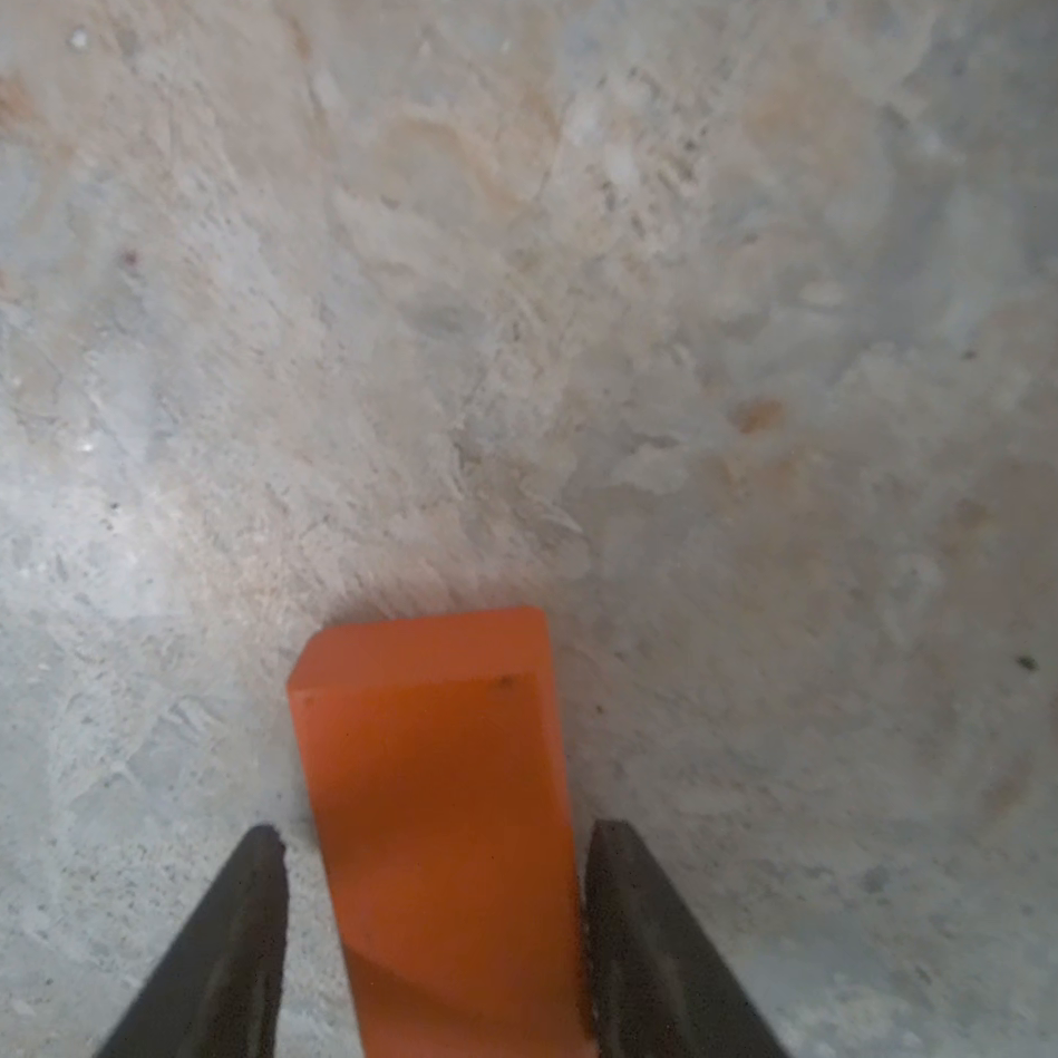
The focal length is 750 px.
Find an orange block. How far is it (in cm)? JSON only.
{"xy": [419, 702], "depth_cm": 8.2}
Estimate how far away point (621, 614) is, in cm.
9.4
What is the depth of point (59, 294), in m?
0.093
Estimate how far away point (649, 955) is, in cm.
7.1
